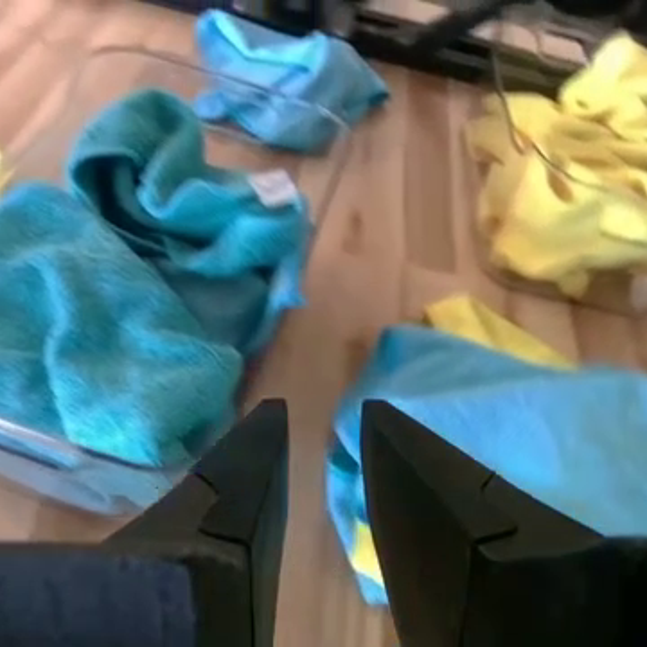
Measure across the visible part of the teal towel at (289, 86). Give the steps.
True span: about 15.7 cm
Edge pixels: (214, 70), (375, 106)
Apparent span = sqrt((375 - 214)^2 + (106 - 70)^2) = 165 px
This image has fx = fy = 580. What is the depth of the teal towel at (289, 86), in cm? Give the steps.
Depth = focal length * true span / apparent span = 580 * 15.7 / 165 = 55.2 cm
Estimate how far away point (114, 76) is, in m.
0.53
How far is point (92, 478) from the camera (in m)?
0.23
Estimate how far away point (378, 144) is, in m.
0.53
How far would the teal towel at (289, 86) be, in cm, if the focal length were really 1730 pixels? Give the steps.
Depth = focal length * true span / apparent span = 1730 * 15.7 / 165 = 164.6 cm
